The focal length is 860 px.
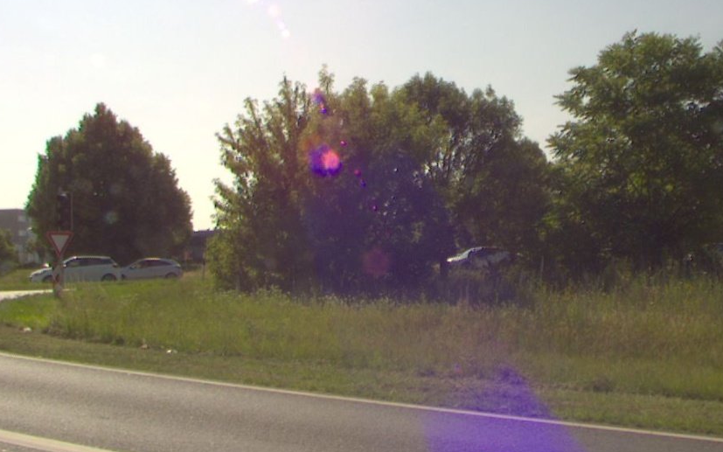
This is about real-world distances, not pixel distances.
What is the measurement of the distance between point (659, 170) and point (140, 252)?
32.4m

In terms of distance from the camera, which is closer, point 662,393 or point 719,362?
point 662,393

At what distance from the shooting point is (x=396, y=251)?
89.1 feet

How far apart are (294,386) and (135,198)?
4375 cm

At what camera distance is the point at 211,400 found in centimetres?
942

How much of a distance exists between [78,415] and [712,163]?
33.7 m

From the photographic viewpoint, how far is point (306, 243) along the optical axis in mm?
26780

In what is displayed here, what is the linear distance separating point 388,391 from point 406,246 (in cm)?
1741

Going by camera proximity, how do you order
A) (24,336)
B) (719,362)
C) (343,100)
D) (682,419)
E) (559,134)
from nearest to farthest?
(682,419) → (719,362) → (24,336) → (343,100) → (559,134)

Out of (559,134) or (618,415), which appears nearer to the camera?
(618,415)

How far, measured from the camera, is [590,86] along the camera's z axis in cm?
3223

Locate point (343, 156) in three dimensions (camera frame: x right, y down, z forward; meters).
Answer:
(-0.57, -2.18, 27.99)

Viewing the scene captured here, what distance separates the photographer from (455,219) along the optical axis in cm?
3266

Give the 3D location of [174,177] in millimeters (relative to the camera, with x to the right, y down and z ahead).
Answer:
(-11913, -2996, 55605)

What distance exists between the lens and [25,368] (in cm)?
1219

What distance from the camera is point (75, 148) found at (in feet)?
174

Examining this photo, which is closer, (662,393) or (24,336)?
(662,393)

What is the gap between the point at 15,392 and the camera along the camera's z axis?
9.97 m

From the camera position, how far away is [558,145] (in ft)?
126

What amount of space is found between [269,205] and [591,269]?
42.2 ft

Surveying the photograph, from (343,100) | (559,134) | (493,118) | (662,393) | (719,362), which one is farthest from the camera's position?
(559,134)

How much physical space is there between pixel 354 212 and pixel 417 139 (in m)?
2.98

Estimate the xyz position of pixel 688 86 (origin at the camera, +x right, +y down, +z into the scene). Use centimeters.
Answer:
(1214, -501, 3158)
